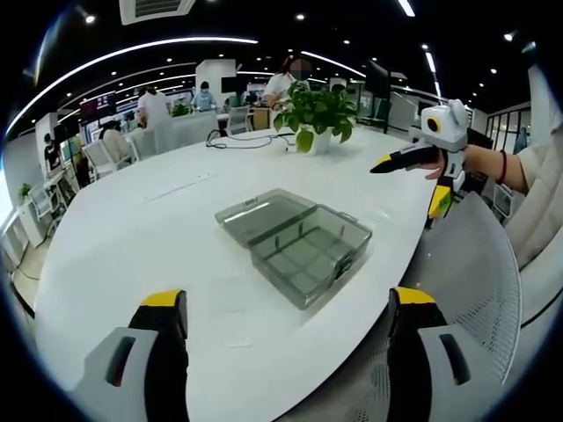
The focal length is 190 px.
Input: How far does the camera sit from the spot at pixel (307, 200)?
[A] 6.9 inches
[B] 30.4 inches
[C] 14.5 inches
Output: C
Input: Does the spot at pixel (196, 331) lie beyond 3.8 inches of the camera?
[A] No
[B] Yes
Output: B
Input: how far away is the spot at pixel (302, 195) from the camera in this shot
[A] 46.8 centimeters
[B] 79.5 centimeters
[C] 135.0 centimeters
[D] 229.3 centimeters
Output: A
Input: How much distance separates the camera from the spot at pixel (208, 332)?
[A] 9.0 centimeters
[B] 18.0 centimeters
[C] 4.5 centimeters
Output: B
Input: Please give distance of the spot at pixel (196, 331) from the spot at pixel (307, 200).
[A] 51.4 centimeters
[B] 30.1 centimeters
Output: B
